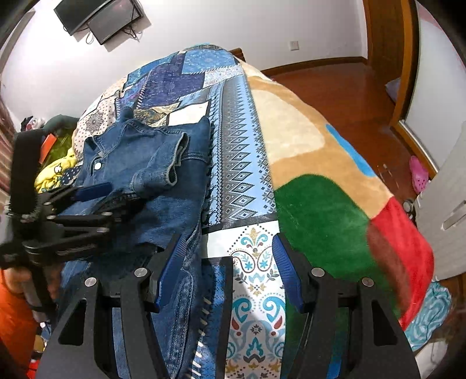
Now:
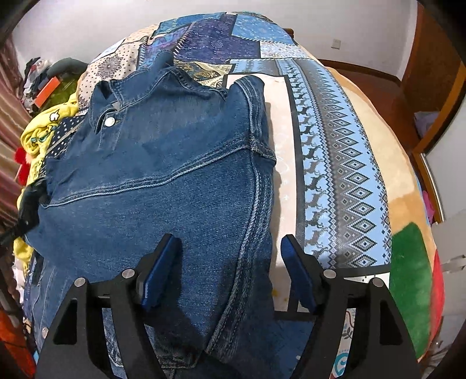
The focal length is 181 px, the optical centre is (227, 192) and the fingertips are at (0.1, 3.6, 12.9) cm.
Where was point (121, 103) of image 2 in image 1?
[103, 151]
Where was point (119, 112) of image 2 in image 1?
[103, 158]
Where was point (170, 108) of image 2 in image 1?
[132, 149]
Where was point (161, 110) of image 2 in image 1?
[127, 152]
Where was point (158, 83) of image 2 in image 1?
[122, 134]
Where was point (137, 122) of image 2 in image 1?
[114, 162]
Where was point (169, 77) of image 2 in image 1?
[128, 128]
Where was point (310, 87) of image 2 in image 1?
[222, 102]
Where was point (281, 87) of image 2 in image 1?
[202, 111]
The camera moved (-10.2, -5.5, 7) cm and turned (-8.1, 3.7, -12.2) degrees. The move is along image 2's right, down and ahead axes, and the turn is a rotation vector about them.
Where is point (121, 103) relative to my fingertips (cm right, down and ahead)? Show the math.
Match in image 1: (103, 151)
Lens distortion: too large to triangulate
Depth by eye ≈ 21.8 cm
Right of the camera ≈ -16.2 cm
Down from the camera ≈ -13.8 cm
From the fingertips = (right, down, depth) − fingertips = (-16.2, -13.8, 21.8) − (0.1, 3.6, 12.9) = (-16.3, -17.4, 8.9) cm
Between the fingers? no
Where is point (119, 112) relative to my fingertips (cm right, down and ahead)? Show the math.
Match in image 1: (103, 158)
Lens distortion: too large to triangulate
Depth by eye ≈ 21.7 cm
Right of the camera ≈ -16.3 cm
Down from the camera ≈ -12.1 cm
From the fingertips = (right, down, depth) − fingertips = (-16.3, -12.1, 21.7) − (0.1, 3.6, 12.9) = (-16.4, -15.7, 8.8) cm
Between the fingers? no
